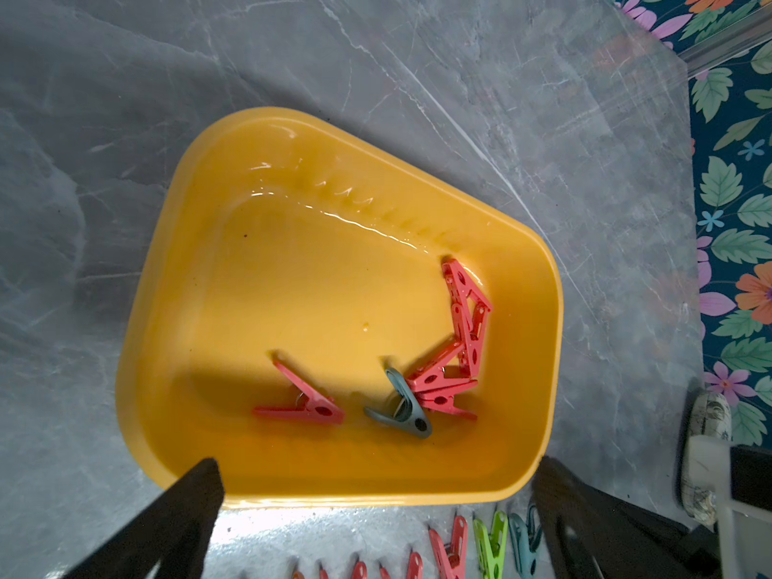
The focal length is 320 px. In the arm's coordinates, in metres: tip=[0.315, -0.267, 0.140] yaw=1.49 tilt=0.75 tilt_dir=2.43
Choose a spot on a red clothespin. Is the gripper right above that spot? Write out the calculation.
Red clothespin: pixel (317, 408)
Spot straight below the gripper: (290, 400)
Gap right in the picture ≈ 0.016 m
Gap up in the picture ≈ -0.006 m
Picture right, in the arm's axes = (cos(yaw), sin(yaw)) = (cos(1.49), sin(1.49)) = (0.081, 0.997)
Picture up, in the arm's axes = (-sin(yaw), cos(yaw)) = (-0.997, 0.081)
Move = gap right · picture right + gap up · picture up = 0.016 · (0.081, 0.997) + (-0.006) · (-0.997, 0.081) = (0.007, 0.015) m
Target = tip + move = (0.315, -0.267) + (0.007, 0.015) = (0.322, -0.252) m
Length of the move = √(0.007² + 0.015²) = 0.017 m
Lined up (within 0.02 m)? 0.017 < 0.02, so yes
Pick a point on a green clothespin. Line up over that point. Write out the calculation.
Green clothespin: pixel (491, 541)
Spot straight below the gripper: (290, 400)
Gap right in the picture ≈ 0.170 m
Gap up in the picture ≈ -0.126 m
Picture right, in the arm's axes = (cos(yaw), sin(yaw)) = (cos(1.49), sin(1.49)) = (0.081, 0.997)
Picture up, in the arm's axes = (-sin(yaw), cos(yaw)) = (-0.997, 0.081)
Move = gap right · picture right + gap up · picture up = 0.170 · (0.081, 0.997) + (-0.126) · (-0.997, 0.081) = (0.139, 0.159) m
Target = tip + move = (0.315, -0.267) + (0.139, 0.159) = (0.454, -0.108) m
Length of the move = √(0.139² + 0.159²) = 0.211 m
Already lined up (within 0.02 m)? 0.211 ≥ 0.02, so no
